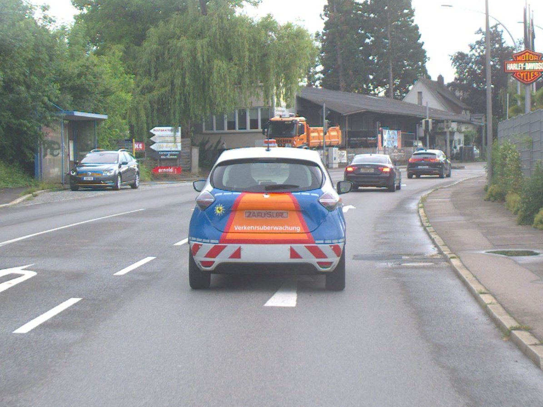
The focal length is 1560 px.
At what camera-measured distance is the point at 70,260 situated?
2066cm

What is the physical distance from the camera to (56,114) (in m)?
59.3

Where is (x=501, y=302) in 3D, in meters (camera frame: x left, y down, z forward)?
(-2.21, 0.95, 15.02)

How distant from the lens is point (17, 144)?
5912 centimetres

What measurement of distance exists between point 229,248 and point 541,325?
152 inches

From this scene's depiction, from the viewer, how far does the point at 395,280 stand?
18.2 meters

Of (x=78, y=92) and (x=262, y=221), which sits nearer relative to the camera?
(x=262, y=221)

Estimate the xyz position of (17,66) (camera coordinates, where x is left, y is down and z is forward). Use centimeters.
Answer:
(965, -518, 5875)

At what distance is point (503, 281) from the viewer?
56.8 ft

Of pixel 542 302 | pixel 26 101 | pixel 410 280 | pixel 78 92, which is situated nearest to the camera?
pixel 542 302

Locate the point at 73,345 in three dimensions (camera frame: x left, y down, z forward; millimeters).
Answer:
(1529, 1093, 12012)

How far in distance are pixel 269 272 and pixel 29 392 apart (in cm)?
635

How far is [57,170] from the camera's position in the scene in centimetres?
6041

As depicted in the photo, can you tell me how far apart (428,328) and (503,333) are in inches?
26.2

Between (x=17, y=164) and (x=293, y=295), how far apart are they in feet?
137

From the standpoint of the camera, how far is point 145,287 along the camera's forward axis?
55.8ft

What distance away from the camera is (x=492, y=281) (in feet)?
56.9

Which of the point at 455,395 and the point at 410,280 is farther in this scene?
the point at 410,280

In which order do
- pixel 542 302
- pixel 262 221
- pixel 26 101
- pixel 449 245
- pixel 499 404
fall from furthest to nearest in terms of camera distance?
pixel 26 101 → pixel 449 245 → pixel 262 221 → pixel 542 302 → pixel 499 404

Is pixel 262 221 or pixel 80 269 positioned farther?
pixel 80 269

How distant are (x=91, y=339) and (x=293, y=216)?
398cm

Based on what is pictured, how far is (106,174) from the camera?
180 feet

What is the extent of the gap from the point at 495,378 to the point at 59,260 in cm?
1088
